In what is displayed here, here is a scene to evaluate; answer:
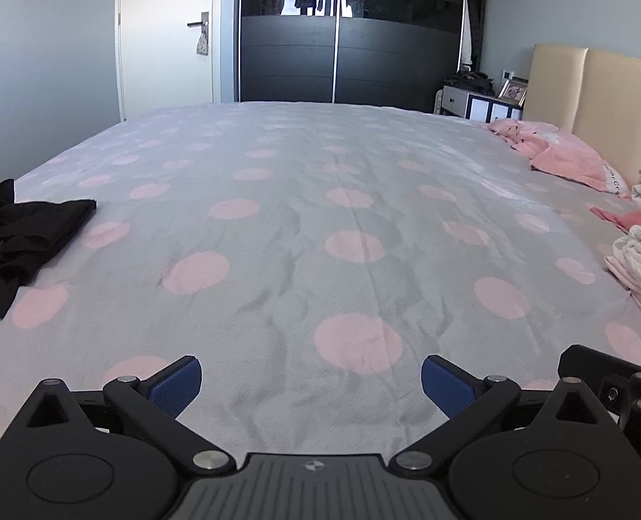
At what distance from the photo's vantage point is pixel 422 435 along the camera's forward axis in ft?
0.662

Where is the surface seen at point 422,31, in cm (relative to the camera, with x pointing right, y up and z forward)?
(70.7, 158.0, 194.0)

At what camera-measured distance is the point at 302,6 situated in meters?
1.874

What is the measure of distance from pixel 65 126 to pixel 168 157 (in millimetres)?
1599

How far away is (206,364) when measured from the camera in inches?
9.48

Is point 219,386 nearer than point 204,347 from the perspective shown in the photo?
Yes

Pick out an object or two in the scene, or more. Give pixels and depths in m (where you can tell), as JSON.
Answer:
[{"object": "crumpled black garment", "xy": [1, 241]}, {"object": "bed", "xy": [358, 190], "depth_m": 0.548}]

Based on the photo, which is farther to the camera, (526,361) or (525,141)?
(525,141)

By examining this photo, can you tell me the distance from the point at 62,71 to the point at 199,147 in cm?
164.0

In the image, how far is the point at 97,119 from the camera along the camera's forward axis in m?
1.876

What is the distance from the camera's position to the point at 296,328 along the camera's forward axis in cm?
28.1

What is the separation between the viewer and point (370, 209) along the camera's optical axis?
486 millimetres

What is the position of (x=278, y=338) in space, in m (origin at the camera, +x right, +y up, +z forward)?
(-0.033, -0.062, 0.269)

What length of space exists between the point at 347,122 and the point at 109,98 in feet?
6.469

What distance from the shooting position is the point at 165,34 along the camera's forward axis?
6.147 feet

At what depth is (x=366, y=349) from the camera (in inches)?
10.40

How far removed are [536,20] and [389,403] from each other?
7.032 ft

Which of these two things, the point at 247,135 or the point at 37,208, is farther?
the point at 247,135
